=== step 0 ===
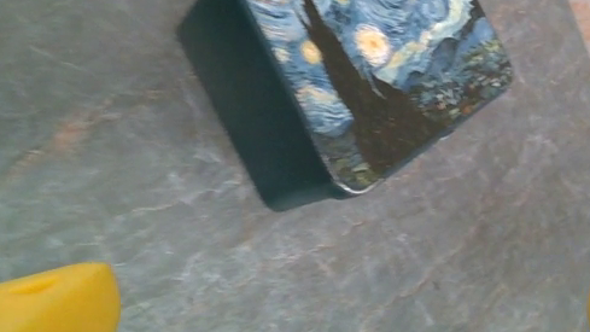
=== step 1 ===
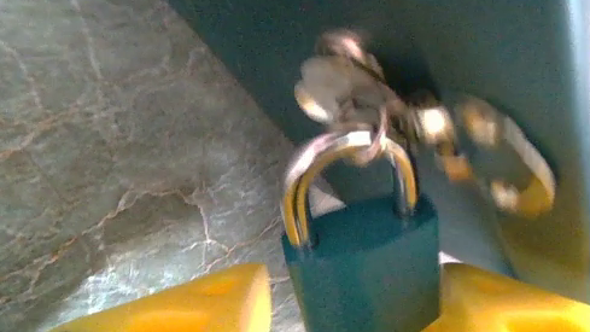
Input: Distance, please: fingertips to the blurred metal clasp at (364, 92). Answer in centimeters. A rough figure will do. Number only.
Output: 5
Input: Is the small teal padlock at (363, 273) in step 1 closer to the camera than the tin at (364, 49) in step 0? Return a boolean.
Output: True
